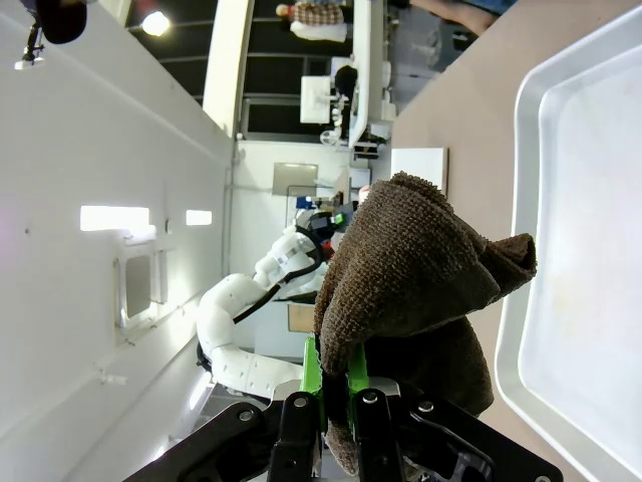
The spot at pixel column 213, row 148 appears at a camera distance of 4.58 metres.
Measured from the camera, the spot at pixel column 166, row 377 is 3.35 metres away.
From where the picture was taken, the spot at pixel column 111, row 424 is about 2.26 metres away.
The spot at pixel column 202, row 198 has a depth from the camera of 4.38 metres.
